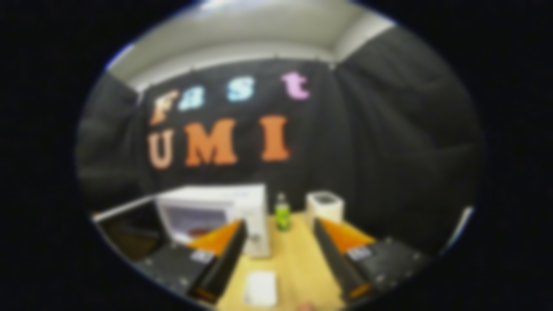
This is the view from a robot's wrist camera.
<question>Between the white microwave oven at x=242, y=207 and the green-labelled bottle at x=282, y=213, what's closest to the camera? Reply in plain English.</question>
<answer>The nearer one is the white microwave oven.</answer>
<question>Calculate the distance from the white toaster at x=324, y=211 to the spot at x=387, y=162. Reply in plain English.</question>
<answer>I'd say 0.551 m.</answer>
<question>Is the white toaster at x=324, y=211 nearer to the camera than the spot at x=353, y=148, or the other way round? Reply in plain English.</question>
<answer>That's the white toaster at x=324, y=211.</answer>
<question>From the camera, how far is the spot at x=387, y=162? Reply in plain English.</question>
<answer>Approximately 0.642 m.</answer>
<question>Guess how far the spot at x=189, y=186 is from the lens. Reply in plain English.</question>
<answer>The depth is 0.819 m.</answer>
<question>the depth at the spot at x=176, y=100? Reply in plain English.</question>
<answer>Approximately 0.819 m.</answer>
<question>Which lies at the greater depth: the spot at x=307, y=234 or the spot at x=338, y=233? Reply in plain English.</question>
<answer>The spot at x=307, y=234, I'd say.</answer>
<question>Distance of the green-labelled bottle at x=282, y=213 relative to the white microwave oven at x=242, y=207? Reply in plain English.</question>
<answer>The distance is about 0.276 m.</answer>
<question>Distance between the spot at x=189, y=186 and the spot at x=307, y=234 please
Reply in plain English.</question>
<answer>It's about 0.833 m.</answer>
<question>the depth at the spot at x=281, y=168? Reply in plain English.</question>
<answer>Roughly 0.893 m from the viewpoint.</answer>
